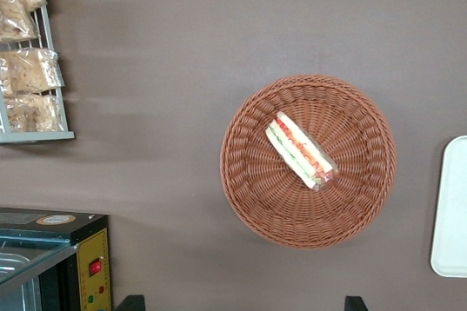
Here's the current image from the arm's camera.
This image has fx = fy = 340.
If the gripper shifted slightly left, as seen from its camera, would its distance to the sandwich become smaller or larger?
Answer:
larger
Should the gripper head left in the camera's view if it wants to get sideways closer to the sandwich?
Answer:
no
